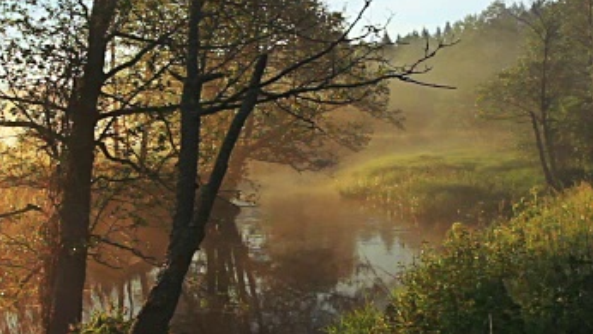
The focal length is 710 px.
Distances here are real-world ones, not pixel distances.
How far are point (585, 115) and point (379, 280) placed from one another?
19.8 m

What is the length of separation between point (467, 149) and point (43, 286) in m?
44.4

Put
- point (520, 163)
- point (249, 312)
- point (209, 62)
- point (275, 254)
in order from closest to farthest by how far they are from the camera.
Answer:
1. point (209, 62)
2. point (249, 312)
3. point (275, 254)
4. point (520, 163)

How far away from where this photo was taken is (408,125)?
7851 centimetres

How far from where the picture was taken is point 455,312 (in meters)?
8.94

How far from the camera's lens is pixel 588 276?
30.2 ft

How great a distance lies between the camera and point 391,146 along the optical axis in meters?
63.8

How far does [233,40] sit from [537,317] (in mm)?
5438

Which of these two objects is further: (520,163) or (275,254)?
(520,163)

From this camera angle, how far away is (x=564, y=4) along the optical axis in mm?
57790

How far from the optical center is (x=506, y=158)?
133ft

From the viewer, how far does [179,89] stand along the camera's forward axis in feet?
64.5

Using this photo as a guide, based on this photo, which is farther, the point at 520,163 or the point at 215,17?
the point at 520,163

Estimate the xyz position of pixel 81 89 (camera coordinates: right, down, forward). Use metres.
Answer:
(-2.91, -1.05, 9.70)

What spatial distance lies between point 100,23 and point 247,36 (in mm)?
1949

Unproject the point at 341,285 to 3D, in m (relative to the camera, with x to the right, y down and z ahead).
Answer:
(1.10, 2.84, 17.18)

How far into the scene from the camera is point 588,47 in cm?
4413

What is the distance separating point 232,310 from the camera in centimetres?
1528

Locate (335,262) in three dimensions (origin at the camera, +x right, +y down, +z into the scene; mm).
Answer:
(1079, 2673, 19933)

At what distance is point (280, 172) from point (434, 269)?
142 feet

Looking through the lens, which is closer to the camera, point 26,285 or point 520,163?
point 26,285

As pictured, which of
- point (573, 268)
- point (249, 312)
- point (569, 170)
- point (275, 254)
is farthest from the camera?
point (569, 170)

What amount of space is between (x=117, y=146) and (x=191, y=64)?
280cm
